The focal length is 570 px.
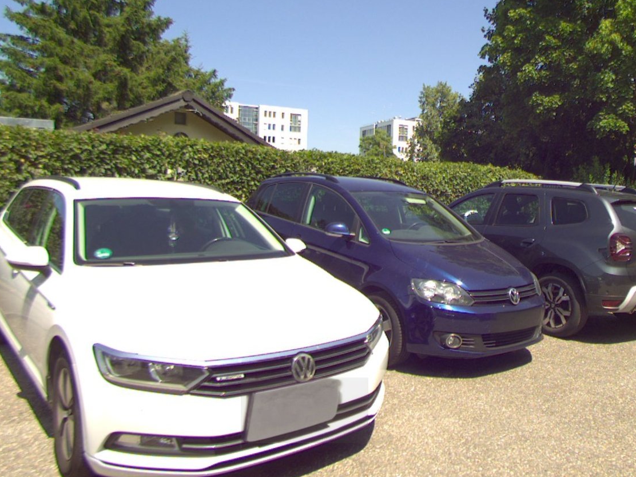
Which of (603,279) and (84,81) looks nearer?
(603,279)

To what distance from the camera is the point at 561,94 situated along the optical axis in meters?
16.5

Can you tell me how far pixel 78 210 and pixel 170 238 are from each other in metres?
1.14

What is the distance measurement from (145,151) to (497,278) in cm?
565

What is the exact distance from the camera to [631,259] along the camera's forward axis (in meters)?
5.53

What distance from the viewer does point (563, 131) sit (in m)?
20.1

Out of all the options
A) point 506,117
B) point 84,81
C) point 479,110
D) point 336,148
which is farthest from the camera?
point 479,110

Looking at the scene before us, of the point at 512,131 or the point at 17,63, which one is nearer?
the point at 512,131

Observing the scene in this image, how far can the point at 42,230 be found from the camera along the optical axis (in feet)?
17.6

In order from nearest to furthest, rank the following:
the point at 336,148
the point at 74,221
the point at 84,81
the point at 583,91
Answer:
the point at 74,221 < the point at 336,148 < the point at 583,91 < the point at 84,81

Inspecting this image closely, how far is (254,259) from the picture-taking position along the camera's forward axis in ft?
12.5

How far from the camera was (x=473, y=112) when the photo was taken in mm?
24414

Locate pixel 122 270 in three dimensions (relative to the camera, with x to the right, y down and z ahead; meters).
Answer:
(-1.09, 0.17, 3.42)

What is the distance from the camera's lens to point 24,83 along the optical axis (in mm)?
19784

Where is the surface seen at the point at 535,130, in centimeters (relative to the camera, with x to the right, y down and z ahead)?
(807, -385, 2004)

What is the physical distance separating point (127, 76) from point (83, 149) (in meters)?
12.9

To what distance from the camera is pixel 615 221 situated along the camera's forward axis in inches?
220

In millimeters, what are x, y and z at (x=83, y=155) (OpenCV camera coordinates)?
(-3045, -1061, 7969)

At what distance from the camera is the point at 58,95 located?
66.3 feet

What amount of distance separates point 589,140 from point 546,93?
12.9 ft

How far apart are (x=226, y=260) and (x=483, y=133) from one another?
22.0 metres

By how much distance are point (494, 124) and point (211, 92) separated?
43.9ft
